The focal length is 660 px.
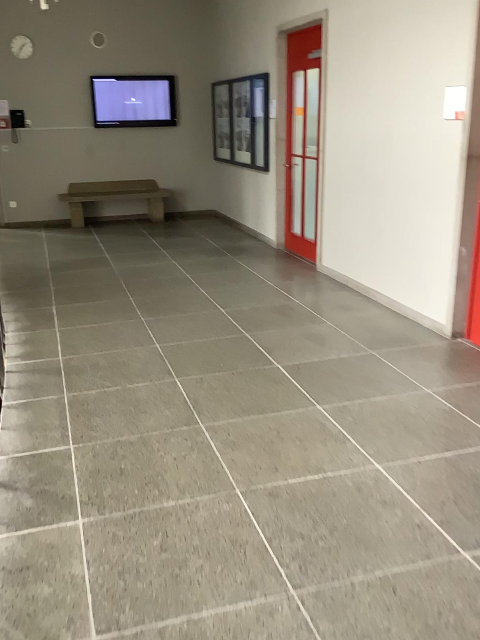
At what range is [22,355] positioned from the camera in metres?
4.63

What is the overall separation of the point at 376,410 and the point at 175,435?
1126 mm

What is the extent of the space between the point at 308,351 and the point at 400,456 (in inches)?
57.6

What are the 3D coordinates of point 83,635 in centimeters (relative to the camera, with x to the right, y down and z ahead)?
(-51, 103, 212)

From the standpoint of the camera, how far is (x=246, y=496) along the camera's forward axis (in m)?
2.87

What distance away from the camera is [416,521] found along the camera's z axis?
8.80ft

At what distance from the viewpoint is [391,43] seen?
491 centimetres

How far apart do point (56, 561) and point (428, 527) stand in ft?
4.81

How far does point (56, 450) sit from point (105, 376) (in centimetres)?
99

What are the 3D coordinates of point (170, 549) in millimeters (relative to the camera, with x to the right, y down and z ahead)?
(-271, 889, 2536)

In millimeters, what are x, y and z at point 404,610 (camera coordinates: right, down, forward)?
(551, 977, 2213)

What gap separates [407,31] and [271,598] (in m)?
4.06

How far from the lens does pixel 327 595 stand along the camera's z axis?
2.29m

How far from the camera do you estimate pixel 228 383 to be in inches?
161

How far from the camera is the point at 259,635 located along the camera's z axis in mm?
2116

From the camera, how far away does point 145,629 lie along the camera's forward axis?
2147mm

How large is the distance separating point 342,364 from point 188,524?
6.38 ft

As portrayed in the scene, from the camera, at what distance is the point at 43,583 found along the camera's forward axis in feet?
7.73
